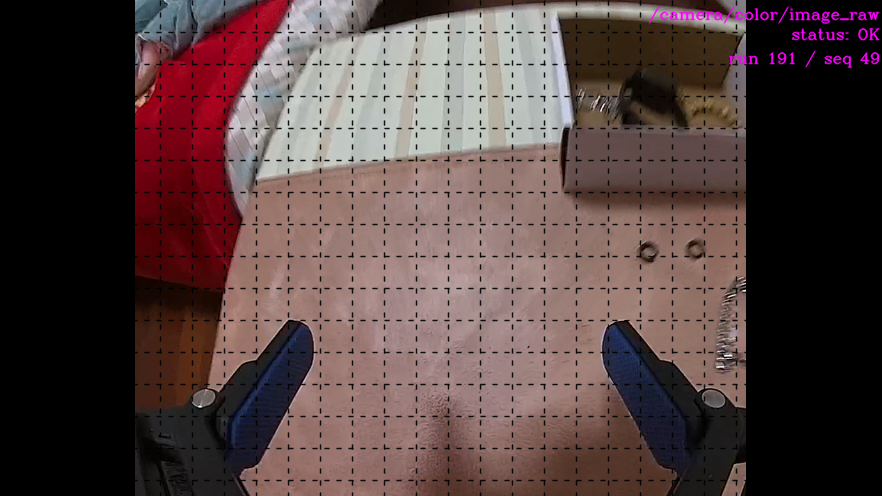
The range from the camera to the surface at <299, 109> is fourteen inches.
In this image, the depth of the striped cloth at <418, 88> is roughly twelve inches.
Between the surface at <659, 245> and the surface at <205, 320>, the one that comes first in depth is the surface at <659, 245>.
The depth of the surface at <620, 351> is four inches.
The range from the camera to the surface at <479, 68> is twelve inches.
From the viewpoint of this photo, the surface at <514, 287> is nine inches away.
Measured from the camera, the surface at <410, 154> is eleven inches away.
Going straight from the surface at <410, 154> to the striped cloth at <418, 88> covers three inches.
